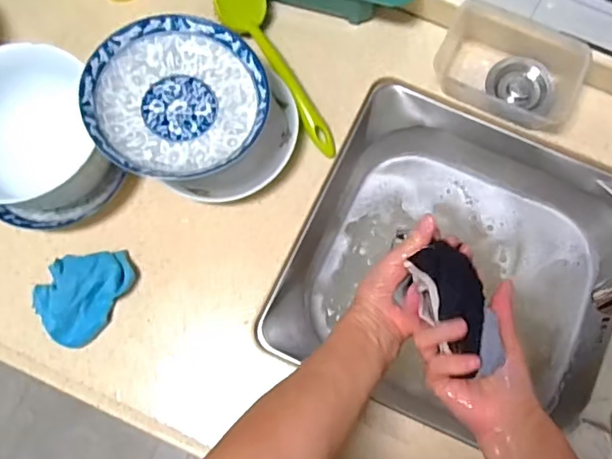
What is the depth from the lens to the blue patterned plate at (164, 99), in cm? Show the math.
Edge pixels: (79, 97), (272, 97)
Actual size parallel to the image plane ≈ 20.0 cm
Apparent size = 272 − 79 = 193 px
Focal length ≈ 540 px
Distance from the camera = focal length × actual size / apparent size = 540 × 20.0 / 193 = 56.0 cm
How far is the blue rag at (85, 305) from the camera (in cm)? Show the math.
Edge pixels: (124, 250), (57, 344)
Actual size parallel to the image plane ≈ 12.7 cm
Apparent size = √((124 − 57)² + (344 − 250)²) = 115 px
Distance from the camera = focal length × actual size / apparent size = 540 × 12.7 / 115 = 59.6 cm
